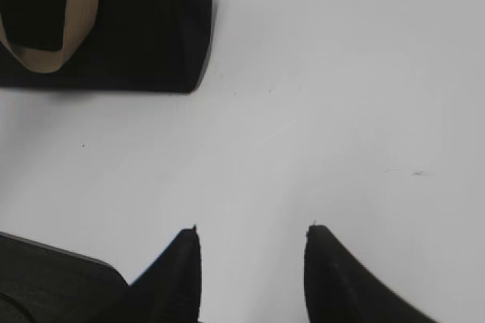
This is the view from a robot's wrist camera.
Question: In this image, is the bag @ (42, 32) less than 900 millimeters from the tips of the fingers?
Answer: Yes.

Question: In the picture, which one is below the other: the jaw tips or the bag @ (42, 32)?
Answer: The jaw tips.

